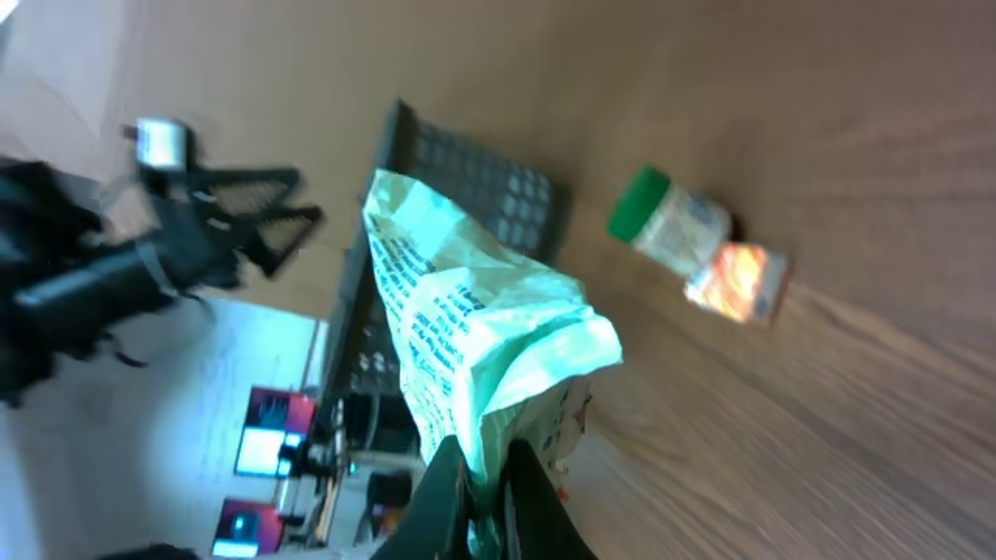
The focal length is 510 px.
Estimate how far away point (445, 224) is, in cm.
12.0
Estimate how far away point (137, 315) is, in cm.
37.8
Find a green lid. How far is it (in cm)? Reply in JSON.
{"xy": [641, 199], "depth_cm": 39.8}
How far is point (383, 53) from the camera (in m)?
0.900
